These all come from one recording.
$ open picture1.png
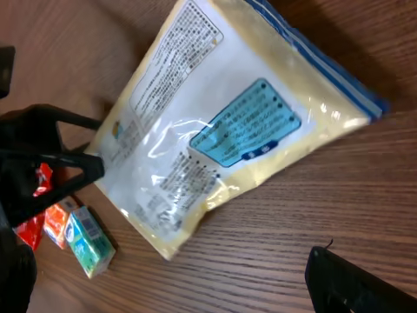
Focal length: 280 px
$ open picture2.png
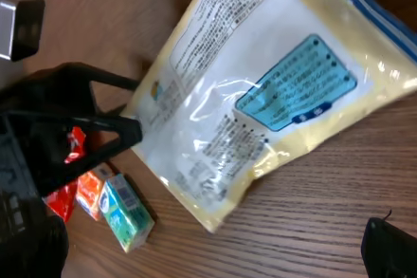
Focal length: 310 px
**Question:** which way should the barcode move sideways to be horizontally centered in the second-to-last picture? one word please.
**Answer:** right

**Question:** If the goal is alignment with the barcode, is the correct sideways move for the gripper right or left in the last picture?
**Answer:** left

